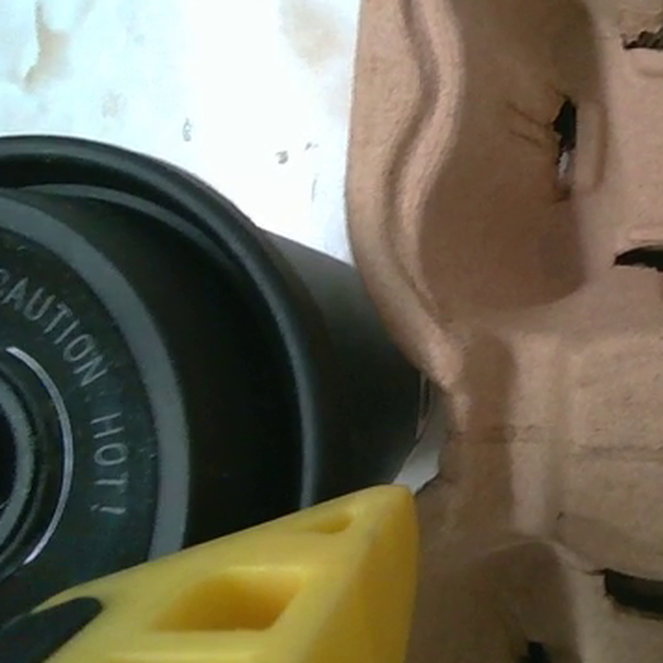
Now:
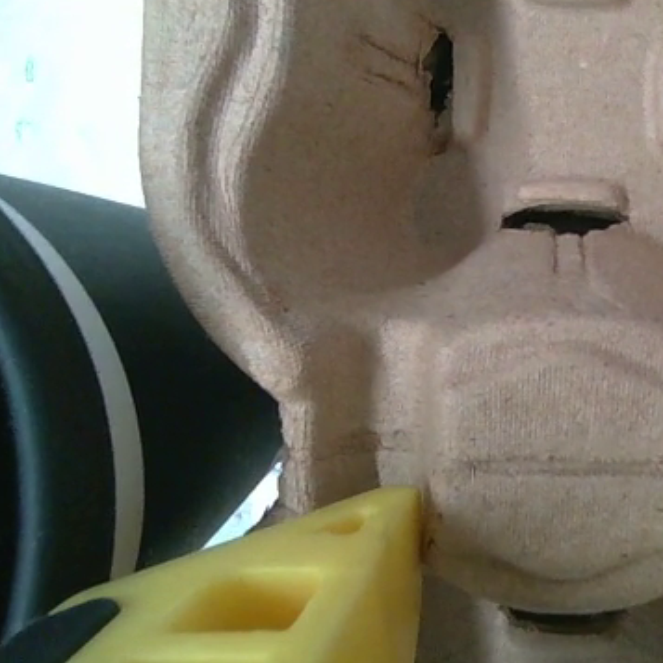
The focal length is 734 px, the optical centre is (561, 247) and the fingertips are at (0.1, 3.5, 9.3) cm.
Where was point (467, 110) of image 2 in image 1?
[587, 164]
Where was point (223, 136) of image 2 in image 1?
[408, 182]
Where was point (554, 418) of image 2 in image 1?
out of view
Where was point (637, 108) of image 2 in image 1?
out of view
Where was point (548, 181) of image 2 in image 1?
[655, 225]
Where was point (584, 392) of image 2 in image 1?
out of view
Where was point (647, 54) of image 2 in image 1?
out of view
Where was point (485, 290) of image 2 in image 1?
[606, 312]
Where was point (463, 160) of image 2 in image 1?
[582, 206]
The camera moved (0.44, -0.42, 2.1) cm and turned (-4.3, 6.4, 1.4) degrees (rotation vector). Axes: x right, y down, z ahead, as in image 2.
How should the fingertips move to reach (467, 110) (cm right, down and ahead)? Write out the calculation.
In image 1: (587, 164)
Lens distortion: small
With the camera's turn undone = (587, 164) rotated by (4.3, -6.4, -1.4) degrees = (502, 108)
Disparity in x = 502 − 467 = 35 px
Pixels from centre = 502 − 561 = -59 px
Depth = (focal length × move right − pixels from centre × move ahead) ÷ disparity = (734 × 0.44 − (-59) × 2.1) ÷ 35 = (322.96 − (-123.9)) ÷ 35 = 446.86 ÷ 35 = 12.8 cm
Right of the camera = (x − centre x) × depth ÷ focal length = (467 − 561) × 12.8 ÷ 734 = -1.6 cm
Down from the camera = (y − centre y) × depth ÷ focal length = (110 − 247) × 12.8 ÷ 734 = -2.4 cm
Offset = (right, down, depth) − fingertips = (-1.6, -2.4, 12.8) − (0.1, 3.5, 9.3) = (-1.7, -5.9, 3.5) cm
Between the fingers? no
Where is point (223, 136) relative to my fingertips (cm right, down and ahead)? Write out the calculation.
In image 1: (408, 182)
Lens distortion: small
With the camera's turn undone = (408, 182) rotated by (4.3, -6.4, -1.4) degrees = (316, 128)
Disparity in x = 316 − 223 = 93 px
Pixels from centre = 316 − 561 = -245 px
Depth = (focal length × move right − pixels from centre × move ahead) ÷ disparity = (734 × 0.44 − (-245) × 2.1) ÷ 93 = (322.96 − (-514.5)) ÷ 93 = 837.46 ÷ 93 = 9.0 cm
Right of the camera = (x − centre x) × depth ÷ focal length = (223 − 561) × 9.0 ÷ 734 = -4.1 cm
Down from the camera = (y − centre y) × depth ÷ focal length = (136 − 247) × 9.0 ÷ 734 = -1.4 cm
Offset = (right, down, depth) − fingertips = (-4.1, -1.4, 9.0) − (0.1, 3.5, 9.3) = (-4.2, -4.9, -0.3) cm
Between the fingers? no
